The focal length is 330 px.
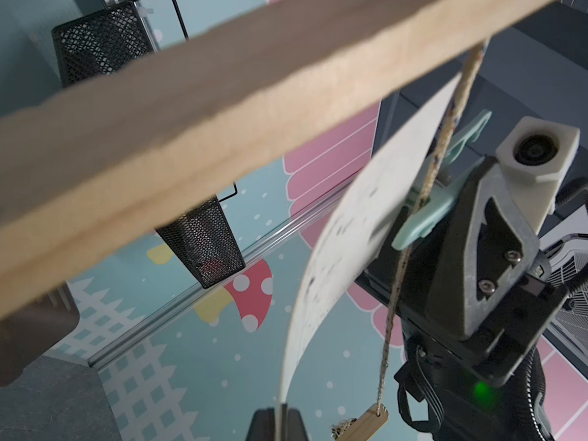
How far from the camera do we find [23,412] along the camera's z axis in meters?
0.471

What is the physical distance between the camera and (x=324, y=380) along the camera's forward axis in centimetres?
78.0

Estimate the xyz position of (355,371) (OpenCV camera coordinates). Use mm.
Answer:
(148, 343, 788)

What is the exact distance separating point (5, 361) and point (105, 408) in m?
0.558

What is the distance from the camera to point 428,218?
132 millimetres

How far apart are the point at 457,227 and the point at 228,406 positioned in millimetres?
778

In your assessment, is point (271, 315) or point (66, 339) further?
point (271, 315)

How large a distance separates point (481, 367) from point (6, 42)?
467 mm

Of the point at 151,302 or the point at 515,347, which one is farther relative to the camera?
the point at 151,302

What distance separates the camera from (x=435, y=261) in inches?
6.45

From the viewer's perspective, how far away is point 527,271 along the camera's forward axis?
0.174 m

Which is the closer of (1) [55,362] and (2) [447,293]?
(2) [447,293]

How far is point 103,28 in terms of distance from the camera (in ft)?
1.076

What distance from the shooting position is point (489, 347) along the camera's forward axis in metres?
0.158

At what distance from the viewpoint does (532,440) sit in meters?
0.238

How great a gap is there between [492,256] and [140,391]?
872 mm

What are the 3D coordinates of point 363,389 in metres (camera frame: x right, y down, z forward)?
(0.163, 0.373, 0.768)

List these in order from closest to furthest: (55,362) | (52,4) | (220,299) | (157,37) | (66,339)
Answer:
(52,4)
(157,37)
(55,362)
(66,339)
(220,299)

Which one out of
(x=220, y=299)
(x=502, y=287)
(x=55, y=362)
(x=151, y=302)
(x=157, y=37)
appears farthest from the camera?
(x=220, y=299)

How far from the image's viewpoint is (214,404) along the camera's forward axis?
76.3 cm

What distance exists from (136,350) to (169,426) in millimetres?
202

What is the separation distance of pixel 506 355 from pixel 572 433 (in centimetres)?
80.4

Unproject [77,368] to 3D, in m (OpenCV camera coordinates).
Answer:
(-0.482, 0.308, 0.685)
